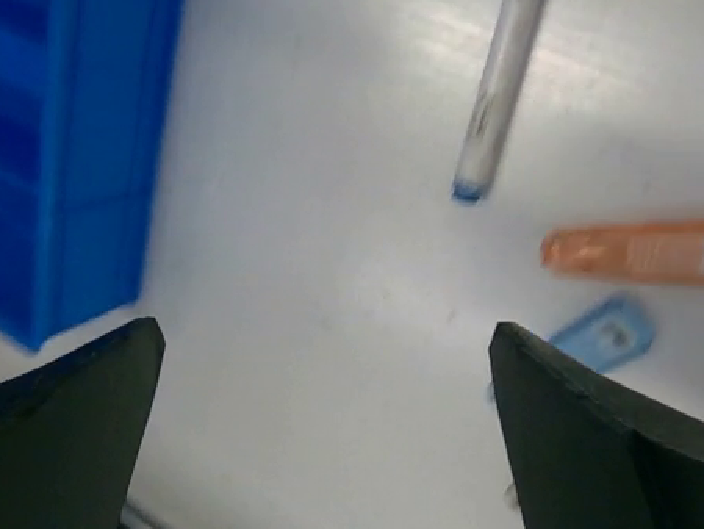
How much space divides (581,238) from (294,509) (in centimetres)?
26.7

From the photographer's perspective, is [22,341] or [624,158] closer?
[624,158]

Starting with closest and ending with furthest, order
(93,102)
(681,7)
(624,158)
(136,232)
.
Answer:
(681,7) → (624,158) → (93,102) → (136,232)

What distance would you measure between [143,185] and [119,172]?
0.025m

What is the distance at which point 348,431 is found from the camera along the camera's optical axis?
0.374 m

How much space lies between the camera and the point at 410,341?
1.105 ft

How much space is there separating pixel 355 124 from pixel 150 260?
0.182 m

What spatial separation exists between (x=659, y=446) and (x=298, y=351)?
311mm

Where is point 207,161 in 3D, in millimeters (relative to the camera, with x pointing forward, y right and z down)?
(368, -87, -62)

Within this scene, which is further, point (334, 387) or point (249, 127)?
point (334, 387)

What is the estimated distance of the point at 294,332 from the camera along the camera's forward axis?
1.221 ft

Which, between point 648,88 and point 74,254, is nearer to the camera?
point 648,88

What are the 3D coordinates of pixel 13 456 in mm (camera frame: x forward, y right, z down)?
(87, -49, 28)

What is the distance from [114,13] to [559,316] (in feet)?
0.874

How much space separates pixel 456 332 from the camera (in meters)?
0.323

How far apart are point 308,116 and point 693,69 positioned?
18.1 cm

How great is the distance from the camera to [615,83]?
25.7 centimetres

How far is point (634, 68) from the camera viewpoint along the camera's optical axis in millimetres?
252

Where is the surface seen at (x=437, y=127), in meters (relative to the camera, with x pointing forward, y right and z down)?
(0.298, 0.041, -0.067)

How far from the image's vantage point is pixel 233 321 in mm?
393

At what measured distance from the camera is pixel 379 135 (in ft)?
1.026

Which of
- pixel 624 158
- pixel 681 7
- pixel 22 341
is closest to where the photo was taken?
pixel 681 7

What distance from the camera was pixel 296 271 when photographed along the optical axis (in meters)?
0.360
